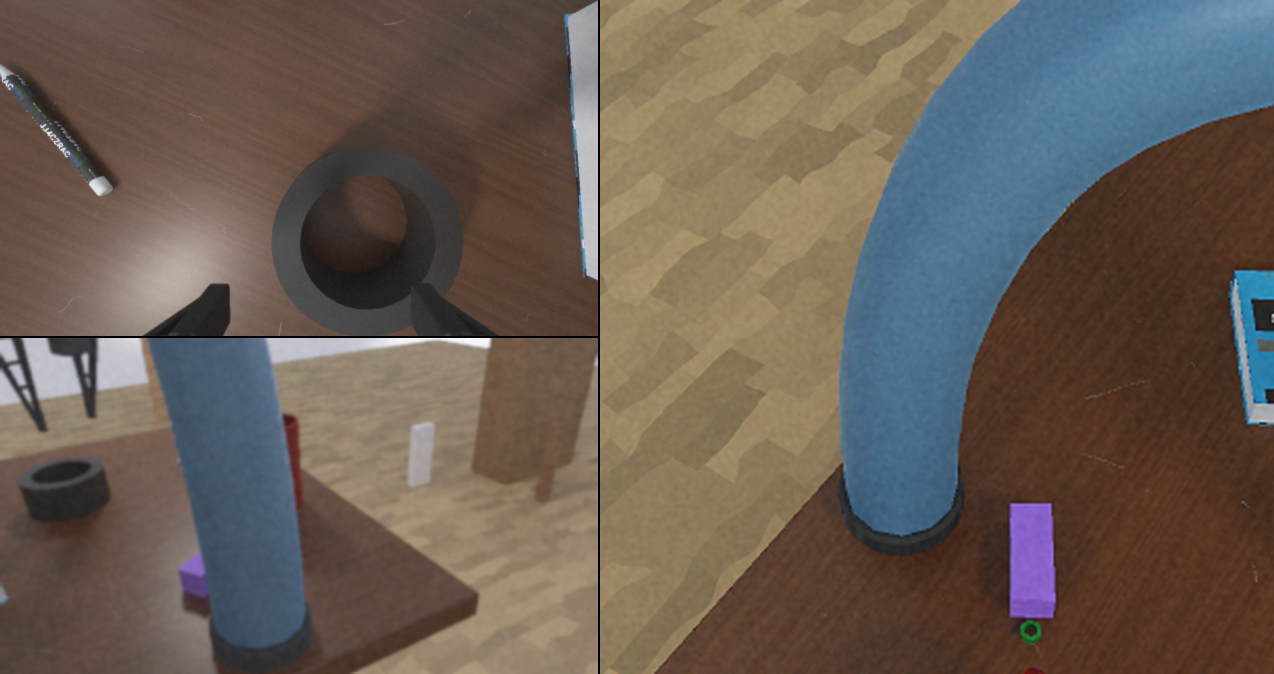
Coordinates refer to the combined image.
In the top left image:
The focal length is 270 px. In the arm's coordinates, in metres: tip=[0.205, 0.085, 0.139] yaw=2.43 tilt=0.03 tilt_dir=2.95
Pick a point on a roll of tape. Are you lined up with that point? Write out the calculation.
Roll of tape: pixel (384, 284)
Where the gripper would land: (316, 224)
Offset right in the image ≈ 0.043 m
Offset up in the image ≈ -0.033 m
Image right, in the arm's axes = (cos(yaw), sin(yaw)) = (cos(2.43), sin(2.43)) = (-0.757, 0.653)
Image up, in the arm's axes = (-sin(yaw), cos(yaw)) = (-0.653, -0.757)
Move = offset right × image right + offset up × image up = 0.043 × (-0.757, 0.653) + (-0.033) × (-0.653, -0.757) = (-0.011, 0.053) m
New position = tip + move = (0.205, 0.085) + (-0.011, 0.053) = (0.194, 0.138) m
Distance to move = √((-0.011)² + 0.053²) = 0.054 m
Lined up (within 0.02 m)? 0.054 ≥ 0.02, so no
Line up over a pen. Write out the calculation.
Pen: pixel (55, 132)
Where the gripper would land: (316, 224)
Offset right in the image ≈ -0.175 m
Offset up in the image ≈ 0.067 m
Image right, in the arm's axes = (cos(yaw), sin(yaw)) = (cos(2.43), sin(2.43)) = (-0.757, 0.653)
Image up, in the arm's axes = (-sin(yaw), cos(yaw)) = (-0.653, -0.757)
Move = offset right × image right + offset up × image up = -0.175 × (-0.757, 0.653) + 0.067 × (-0.653, -0.757) = (0.089, -0.165) m
New position = tip + move = (0.205, 0.085) + (0.089, -0.165) = (0.294, -0.080) m
Distance to move = √(0.089² + (-0.165)²) = 0.187 m
Lined up before the move (within 0.02 m)? 0.187 ≥ 0.02, so no
